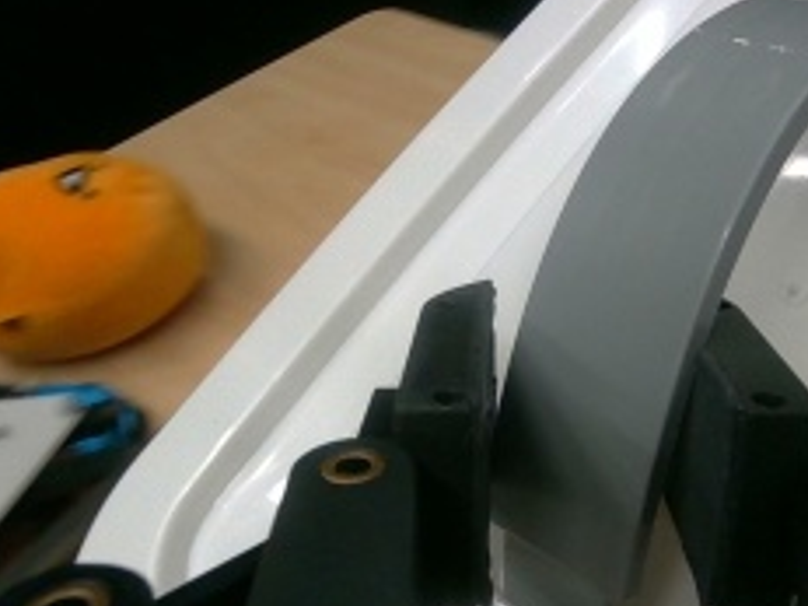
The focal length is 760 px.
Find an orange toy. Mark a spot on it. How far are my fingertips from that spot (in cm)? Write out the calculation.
Where the fingertips would meet: pixel (559, 359), depth ≈ 11.2 cm
Orange toy: pixel (64, 239), depth ≈ 39.1 cm
Forward = object depth - fingertip depth = 39.1 - 11.2 = 27.9 cm
Right of the fingertips ≈ -23.3 cm
Down from the fingertips ≈ -4.5 cm
Distance = √(forward² + right² + down²) = √(27.9² + (-23.3)² + (-4.5)²) = 36.6 cm
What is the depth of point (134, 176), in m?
0.42
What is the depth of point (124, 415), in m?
0.36
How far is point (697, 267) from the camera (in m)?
0.08
